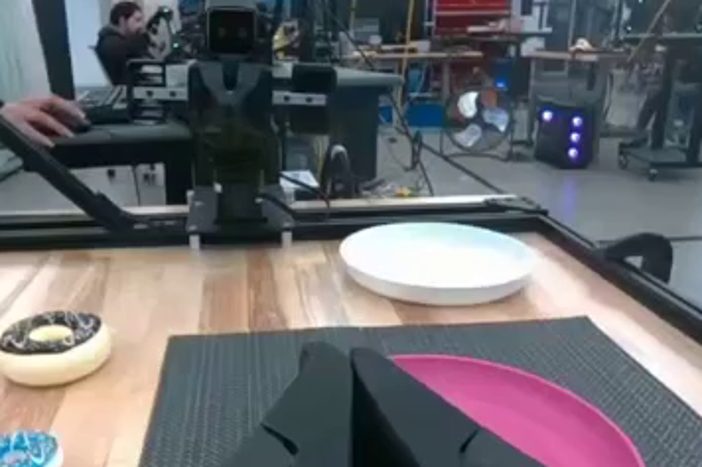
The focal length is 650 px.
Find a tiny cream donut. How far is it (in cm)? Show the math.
Pixel: (54, 345)
Endpoints: (0, 348), (109, 348)
Size in pixels = 109 - 0 = 109 px
Real size ≈ 7.5 cm
Distance = focal length × real size / size in pixels = 650 × 7.5 / 109 = 44.7 cm
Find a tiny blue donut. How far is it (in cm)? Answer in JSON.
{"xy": [18, 462], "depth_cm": 35.5}
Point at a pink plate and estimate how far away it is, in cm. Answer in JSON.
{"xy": [531, 412], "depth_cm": 39.6}
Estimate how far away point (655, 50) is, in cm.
372.6
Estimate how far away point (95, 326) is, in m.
0.486
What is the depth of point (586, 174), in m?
3.915
